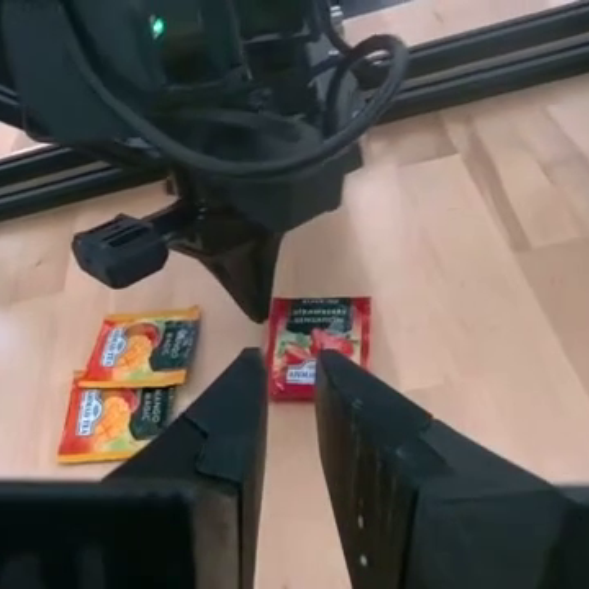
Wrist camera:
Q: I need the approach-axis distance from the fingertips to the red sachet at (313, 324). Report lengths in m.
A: That'd be 0.223 m.
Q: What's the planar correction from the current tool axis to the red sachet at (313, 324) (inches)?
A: Go 1.3 in right and 3.5 in down.
